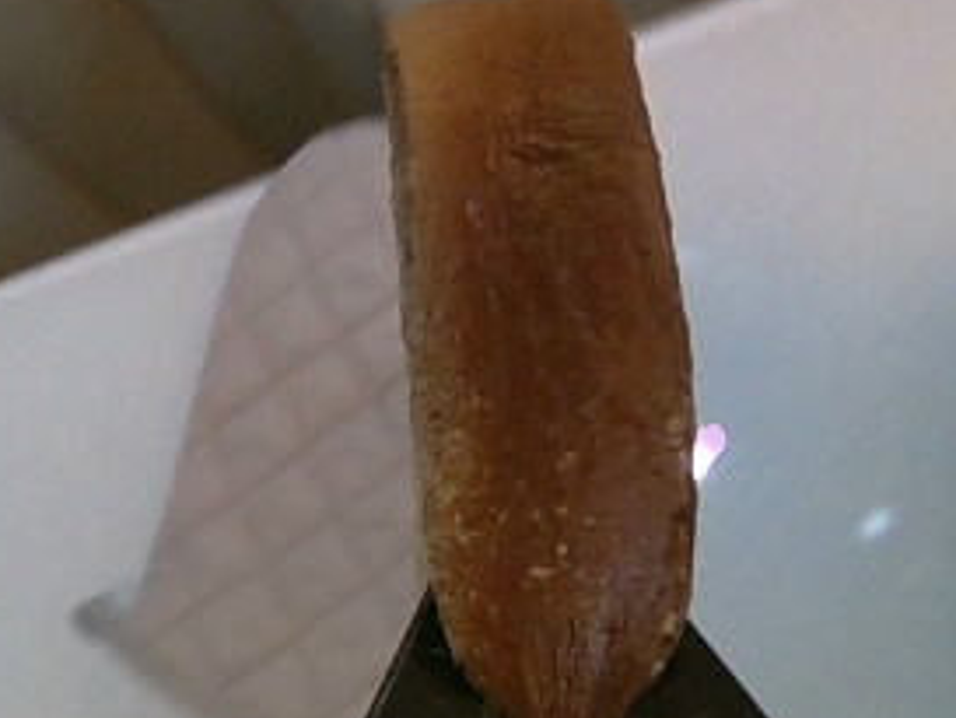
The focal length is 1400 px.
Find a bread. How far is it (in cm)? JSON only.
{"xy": [548, 341], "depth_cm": 9.0}
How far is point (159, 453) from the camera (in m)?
0.63
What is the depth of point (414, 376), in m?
0.09
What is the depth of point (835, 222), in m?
0.52
